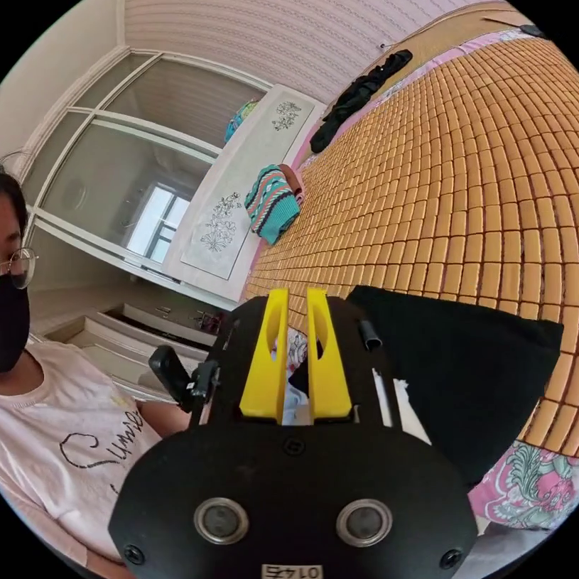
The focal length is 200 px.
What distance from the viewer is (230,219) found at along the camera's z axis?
1.065m

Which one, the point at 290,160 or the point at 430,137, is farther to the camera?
the point at 290,160

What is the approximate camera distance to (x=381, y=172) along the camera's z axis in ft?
1.138

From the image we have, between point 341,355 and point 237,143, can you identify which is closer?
point 341,355

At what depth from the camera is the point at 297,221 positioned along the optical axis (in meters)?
0.718

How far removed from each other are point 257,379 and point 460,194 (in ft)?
0.983

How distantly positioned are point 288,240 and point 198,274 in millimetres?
595

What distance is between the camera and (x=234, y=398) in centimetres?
6.1

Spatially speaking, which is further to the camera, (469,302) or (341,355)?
(469,302)

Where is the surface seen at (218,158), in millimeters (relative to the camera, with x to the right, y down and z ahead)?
(-439, -795, 1022)

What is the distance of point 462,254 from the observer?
166mm

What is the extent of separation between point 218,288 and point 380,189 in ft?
3.102

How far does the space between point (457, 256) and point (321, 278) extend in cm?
27.3

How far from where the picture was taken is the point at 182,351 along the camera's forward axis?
2.176 metres

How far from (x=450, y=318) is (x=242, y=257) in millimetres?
1055

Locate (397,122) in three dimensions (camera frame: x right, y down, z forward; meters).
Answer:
(0.260, -0.408, 0.338)

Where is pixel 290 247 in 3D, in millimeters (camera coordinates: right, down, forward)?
(4, -140, 656)

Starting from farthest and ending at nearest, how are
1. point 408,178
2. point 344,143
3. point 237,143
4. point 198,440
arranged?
point 237,143
point 344,143
point 408,178
point 198,440

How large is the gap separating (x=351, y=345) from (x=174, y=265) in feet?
3.724

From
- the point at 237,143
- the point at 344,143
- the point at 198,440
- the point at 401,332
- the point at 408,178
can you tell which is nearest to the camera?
the point at 198,440

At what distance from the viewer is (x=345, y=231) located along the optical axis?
0.398m

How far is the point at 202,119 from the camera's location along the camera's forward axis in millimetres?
1194

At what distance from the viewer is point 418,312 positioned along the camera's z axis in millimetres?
191
